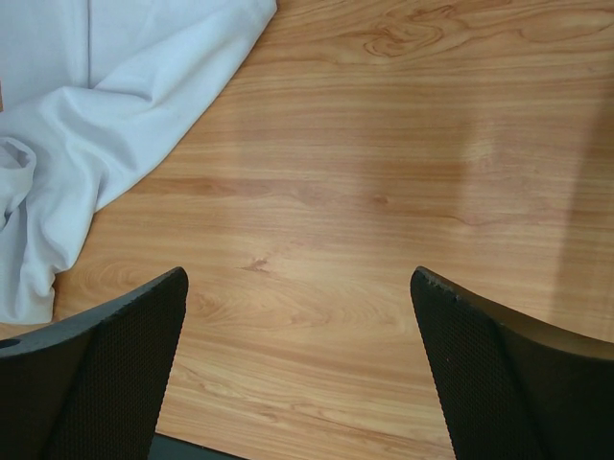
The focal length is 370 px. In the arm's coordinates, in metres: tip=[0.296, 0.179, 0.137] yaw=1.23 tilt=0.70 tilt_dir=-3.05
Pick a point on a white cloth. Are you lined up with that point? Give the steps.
White cloth: pixel (107, 80)
Where the gripper would land if lowered vertically: (359, 218)
Error right in the image ≈ -0.187 m
Error up in the image ≈ 0.098 m
Image right, in the arm's axes = (cos(yaw), sin(yaw)) = (cos(1.23), sin(1.23)) = (0.334, 0.942)
Image up, in the arm's axes = (-sin(yaw), cos(yaw)) = (-0.942, 0.334)
Move = error right × image right + error up × image up = -0.187 × (0.334, 0.942) + 0.098 × (-0.942, 0.334) = (-0.155, -0.143) m
New position = tip + move = (0.296, 0.179) + (-0.155, -0.143) = (0.141, 0.036) m
Distance to move = √((-0.155)² + (-0.143)²) = 0.211 m
Lined up (within 0.02 m)? 0.211 ≥ 0.02, so no
